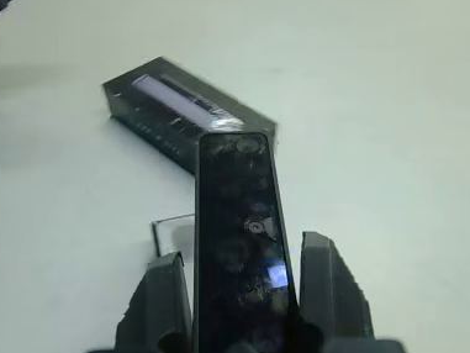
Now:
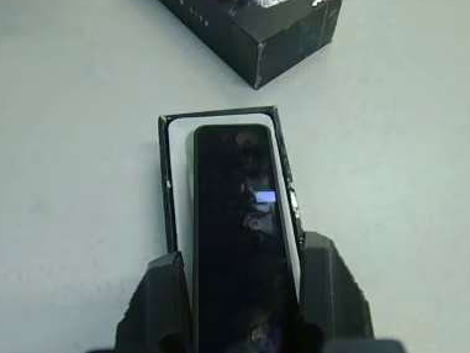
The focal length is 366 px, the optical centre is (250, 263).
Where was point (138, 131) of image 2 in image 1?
[131, 235]
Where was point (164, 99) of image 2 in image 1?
[150, 209]
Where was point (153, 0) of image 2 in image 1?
[134, 137]
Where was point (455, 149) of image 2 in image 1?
[378, 226]
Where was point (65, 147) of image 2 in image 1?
[71, 253]
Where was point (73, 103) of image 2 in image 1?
[75, 218]
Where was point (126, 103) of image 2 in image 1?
[119, 214]
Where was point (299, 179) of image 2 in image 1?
hidden
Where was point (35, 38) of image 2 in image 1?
[40, 171]
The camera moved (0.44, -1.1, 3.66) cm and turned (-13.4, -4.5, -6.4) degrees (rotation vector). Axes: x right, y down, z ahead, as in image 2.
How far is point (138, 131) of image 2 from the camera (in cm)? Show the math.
Match in image 1: (131, 235)
Lens distortion: small
With the camera's turn undone = (131, 235) rotated by (13.4, 4.5, 6.4) degrees = (166, 135)
Shift in x = 166 − 138 = 28 px
Pixels from centre = 166 − 250 = -84 px
Depth = (focal length × move right − pixels from centre × move ahead) / shift = (366 × 0.44 − (-84) × 3.66) / 28 = (161.04 − (-307.44)) / 28 = 468.48 / 28 = 16.7 cm
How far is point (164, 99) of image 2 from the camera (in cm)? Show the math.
Match in image 1: (150, 209)
Lens distortion: small
With the camera's turn undone = (150, 209) rotated by (13.4, 4.5, 6.4) degrees = (187, 109)
Shift in x = 187 − 164 = 23 px
Pixels from centre = 187 − 250 = -63 px
Depth = (focal length × move right − pixels from centre × move ahead) / shift = (366 × 0.44 − (-63) × 3.66) / 23 = (161.04 − (-230.58)) / 23 = 391.62 / 23 = 17.0 cm
